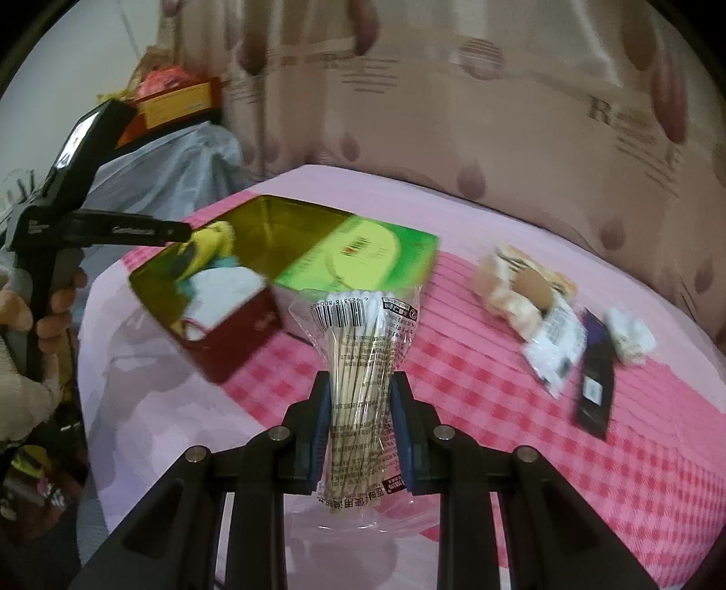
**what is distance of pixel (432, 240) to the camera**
About 26.1 cm

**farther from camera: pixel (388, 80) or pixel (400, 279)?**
Pixel (388, 80)

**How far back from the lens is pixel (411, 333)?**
About 13.8 cm

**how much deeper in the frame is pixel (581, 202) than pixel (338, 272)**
About 13.7 cm

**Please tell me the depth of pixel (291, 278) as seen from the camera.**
About 21.3 cm

